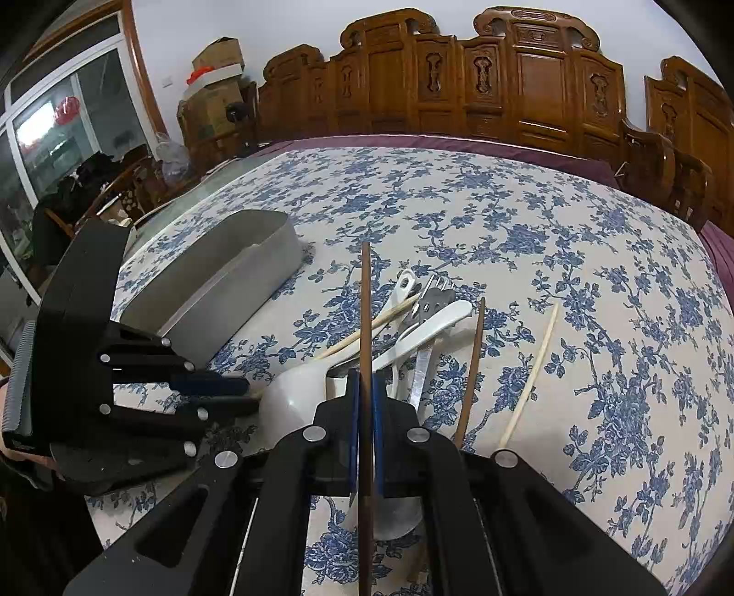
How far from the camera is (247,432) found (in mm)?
178

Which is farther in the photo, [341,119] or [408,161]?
[341,119]

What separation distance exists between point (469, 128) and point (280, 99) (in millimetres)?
1255

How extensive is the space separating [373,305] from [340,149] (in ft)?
1.876

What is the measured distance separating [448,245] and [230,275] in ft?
0.703

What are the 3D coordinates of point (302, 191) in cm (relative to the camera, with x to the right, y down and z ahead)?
(-11.4, -21.2, 46.9)

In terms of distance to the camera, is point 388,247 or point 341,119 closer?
point 388,247

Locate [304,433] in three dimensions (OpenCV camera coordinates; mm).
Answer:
(-19, 37, 78)

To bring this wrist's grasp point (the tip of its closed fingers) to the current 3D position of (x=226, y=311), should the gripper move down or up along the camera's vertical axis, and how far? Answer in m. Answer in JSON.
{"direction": "up", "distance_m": 0.035}

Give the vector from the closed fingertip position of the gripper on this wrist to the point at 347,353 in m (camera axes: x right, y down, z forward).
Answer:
(-0.015, -0.004, 0.074)

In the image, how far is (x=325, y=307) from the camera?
251 mm

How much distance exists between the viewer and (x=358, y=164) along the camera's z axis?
51.8cm

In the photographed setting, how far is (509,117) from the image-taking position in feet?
2.665

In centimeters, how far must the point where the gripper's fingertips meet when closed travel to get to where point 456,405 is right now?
7.3

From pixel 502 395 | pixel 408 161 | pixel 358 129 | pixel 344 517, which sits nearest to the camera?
pixel 344 517

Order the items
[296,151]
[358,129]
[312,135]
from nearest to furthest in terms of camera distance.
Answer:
[296,151]
[358,129]
[312,135]

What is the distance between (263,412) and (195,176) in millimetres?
1994

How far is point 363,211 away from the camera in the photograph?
1.195 feet

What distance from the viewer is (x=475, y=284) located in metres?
0.237

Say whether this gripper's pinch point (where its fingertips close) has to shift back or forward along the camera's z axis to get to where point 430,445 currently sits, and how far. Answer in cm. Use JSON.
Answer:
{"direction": "back", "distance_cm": 5.6}

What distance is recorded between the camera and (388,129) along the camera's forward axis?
1155 millimetres

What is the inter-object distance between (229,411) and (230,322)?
10.1 centimetres

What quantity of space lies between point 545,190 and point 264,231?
41.2 centimetres

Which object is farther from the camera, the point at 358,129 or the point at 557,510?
the point at 358,129

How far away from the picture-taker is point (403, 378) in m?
0.188

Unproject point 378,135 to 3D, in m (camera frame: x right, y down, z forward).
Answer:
(0.057, -0.791, 1.116)

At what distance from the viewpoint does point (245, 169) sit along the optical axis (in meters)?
0.723
